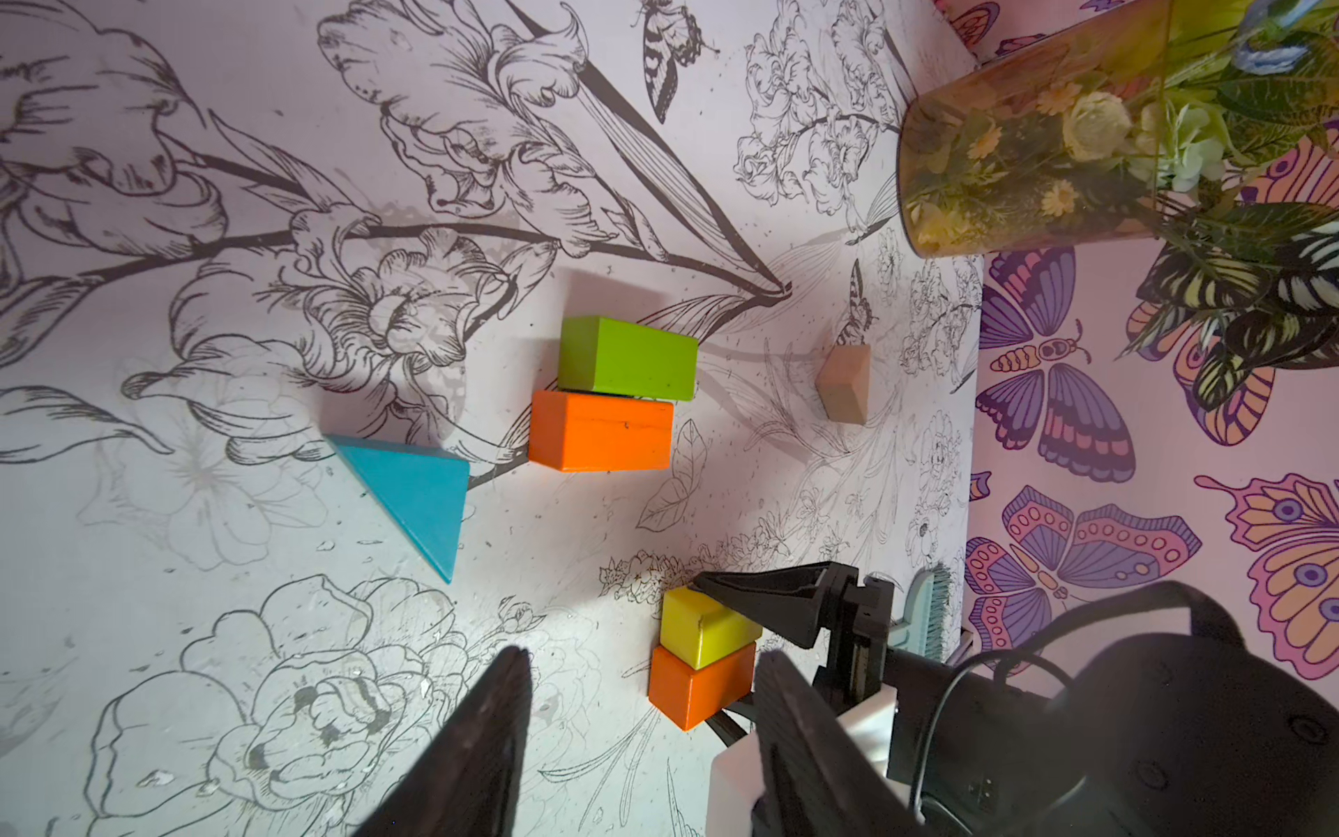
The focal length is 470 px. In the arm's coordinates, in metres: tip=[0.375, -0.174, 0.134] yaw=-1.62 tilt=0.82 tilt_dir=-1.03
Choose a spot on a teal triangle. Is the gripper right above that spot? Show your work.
Teal triangle: at (410, 492)
Spot straight below the gripper: (442, 533)
Error right in the picture ~ -0.020 m
Error up in the picture ~ 0.023 m
Picture right, in the arm's axes = (cos(yaw), sin(yaw)) = (cos(-1.62), sin(-1.62)) = (-0.049, -0.999)
Picture up, in the arm's axes = (-sin(yaw), cos(yaw)) = (0.999, -0.049)
Move = error right * picture right + error up * picture up = -0.020 * (-0.049, -0.999) + 0.023 * (0.999, -0.049) = (0.024, 0.019) m
New position = tip + move = (0.375, -0.174) + (0.024, 0.019) = (0.399, -0.155) m
Length of the move = sqrt(0.024**2 + 0.019**2) = 0.031 m
Lined up (within 0.02 m)? 0.031 >= 0.02, so no
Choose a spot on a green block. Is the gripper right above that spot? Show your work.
Green block: at (626, 358)
Spot straight below the gripper: (442, 533)
Error right in the picture ~ 0.068 m
Error up in the picture ~ 0.066 m
Picture right, in the arm's axes = (cos(yaw), sin(yaw)) = (cos(-1.62), sin(-1.62)) = (-0.049, -0.999)
Picture up, in the arm's axes = (-sin(yaw), cos(yaw)) = (0.999, -0.049)
Move = error right * picture right + error up * picture up = 0.068 * (-0.049, -0.999) + 0.066 * (0.999, -0.049) = (0.063, -0.071) m
New position = tip + move = (0.375, -0.174) + (0.063, -0.071) = (0.438, -0.245) m
Length of the move = sqrt(0.063**2 + (-0.071)**2) = 0.095 m
Lined up (within 0.02 m)? 0.095 >= 0.02, so no
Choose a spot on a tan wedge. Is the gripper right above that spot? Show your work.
Tan wedge: at (844, 382)
Spot straight below the gripper: (442, 533)
Error right in the picture ~ 0.281 m
Error up in the picture ~ 0.057 m
Picture right, in the arm's axes = (cos(yaw), sin(yaw)) = (cos(-1.62), sin(-1.62)) = (-0.049, -0.999)
Picture up, in the arm's axes = (-sin(yaw), cos(yaw)) = (0.999, -0.049)
Move = error right * picture right + error up * picture up = 0.281 * (-0.049, -0.999) + 0.057 * (0.999, -0.049) = (0.043, -0.284) m
New position = tip + move = (0.375, -0.174) + (0.043, -0.284) = (0.418, -0.458) m
Length of the move = sqrt(0.043**2 + (-0.284)**2) = 0.287 m
Lined up (within 0.02 m)? 0.287 >= 0.02, so no
